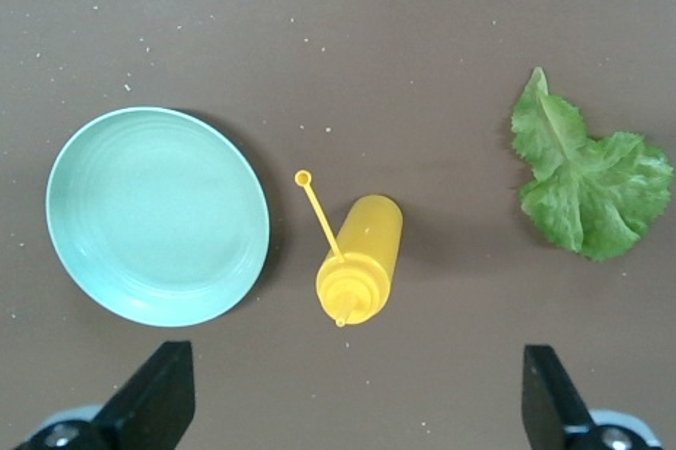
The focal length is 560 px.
the yellow squeeze bottle at pixel (356,273) → the mint green plate at pixel (156,208) length (inches): 9.7
the mint green plate physical width (inches): 7.7
